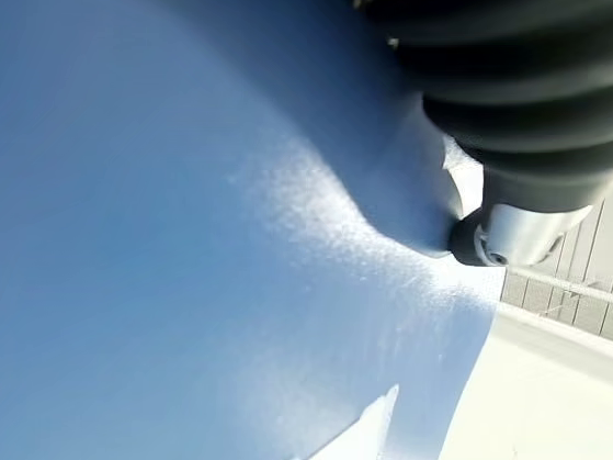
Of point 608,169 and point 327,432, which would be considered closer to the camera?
point 608,169

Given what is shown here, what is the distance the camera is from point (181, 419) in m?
0.066

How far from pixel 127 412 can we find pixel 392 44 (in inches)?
3.57

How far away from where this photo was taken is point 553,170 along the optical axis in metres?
0.069

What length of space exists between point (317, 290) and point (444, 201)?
56 millimetres

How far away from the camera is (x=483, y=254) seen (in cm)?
10.9

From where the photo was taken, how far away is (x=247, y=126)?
60mm

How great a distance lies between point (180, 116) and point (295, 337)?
0.055 m

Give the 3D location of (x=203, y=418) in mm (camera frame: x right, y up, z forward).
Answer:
(-21, -39, 70)

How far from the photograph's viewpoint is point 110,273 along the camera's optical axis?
2.18 inches

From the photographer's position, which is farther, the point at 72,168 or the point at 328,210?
the point at 328,210

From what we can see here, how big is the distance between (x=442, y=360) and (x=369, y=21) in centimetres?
12.5

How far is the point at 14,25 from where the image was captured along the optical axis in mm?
39

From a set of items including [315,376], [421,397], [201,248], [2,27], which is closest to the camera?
[2,27]

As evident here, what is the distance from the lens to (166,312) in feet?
0.201

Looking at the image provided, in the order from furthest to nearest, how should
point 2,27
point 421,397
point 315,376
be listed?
point 421,397
point 315,376
point 2,27

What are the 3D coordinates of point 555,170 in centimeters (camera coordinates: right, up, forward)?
(5.1, 1.2, 6.9)

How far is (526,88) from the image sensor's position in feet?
0.198

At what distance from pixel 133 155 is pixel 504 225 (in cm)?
9.0

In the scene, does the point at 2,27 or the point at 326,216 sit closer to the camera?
the point at 2,27

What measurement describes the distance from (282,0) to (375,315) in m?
0.079

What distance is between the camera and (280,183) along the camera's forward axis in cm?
6.7

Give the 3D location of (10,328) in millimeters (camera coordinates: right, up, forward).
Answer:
(-40, -13, 47)
